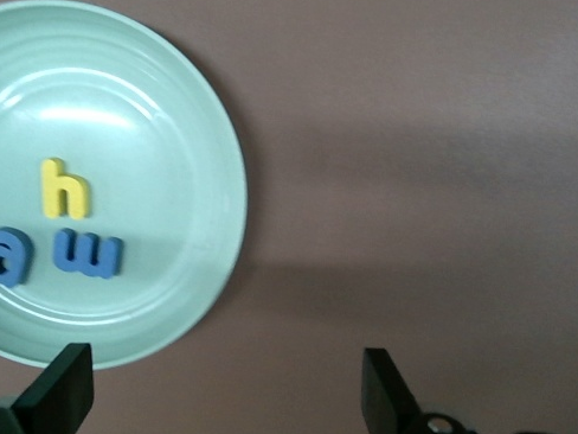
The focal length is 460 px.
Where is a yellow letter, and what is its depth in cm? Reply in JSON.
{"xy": [65, 191], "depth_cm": 26.1}
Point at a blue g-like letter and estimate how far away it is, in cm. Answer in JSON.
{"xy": [7, 259], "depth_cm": 26.6}
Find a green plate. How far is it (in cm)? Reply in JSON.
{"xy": [29, 83], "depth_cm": 25.2}
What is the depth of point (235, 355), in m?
0.28
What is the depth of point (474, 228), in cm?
26.8
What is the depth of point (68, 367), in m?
0.13
